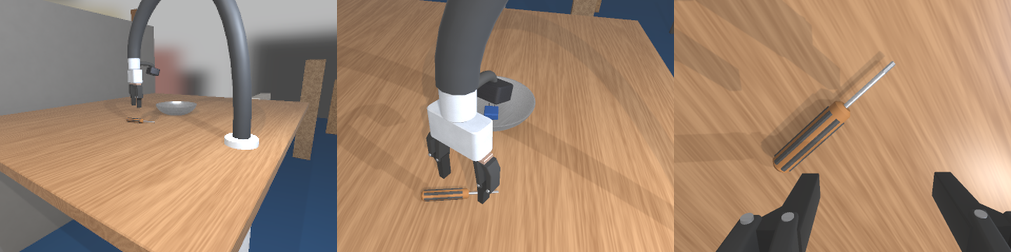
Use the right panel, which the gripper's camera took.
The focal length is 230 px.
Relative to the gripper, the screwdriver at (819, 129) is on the left.
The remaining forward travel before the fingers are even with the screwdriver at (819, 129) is 54 millimetres.
